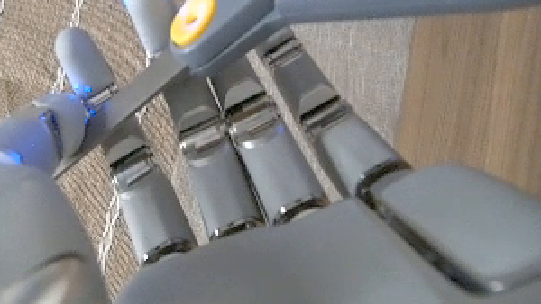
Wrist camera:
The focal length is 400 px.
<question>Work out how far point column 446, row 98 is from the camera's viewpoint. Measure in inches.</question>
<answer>15.1</answer>
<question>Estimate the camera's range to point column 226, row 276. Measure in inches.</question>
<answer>2.8</answer>
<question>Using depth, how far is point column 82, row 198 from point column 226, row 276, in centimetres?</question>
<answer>40.0</answer>
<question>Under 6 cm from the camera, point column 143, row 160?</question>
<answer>No</answer>
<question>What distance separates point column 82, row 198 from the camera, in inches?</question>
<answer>16.4</answer>
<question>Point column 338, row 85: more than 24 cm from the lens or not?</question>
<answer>Yes</answer>
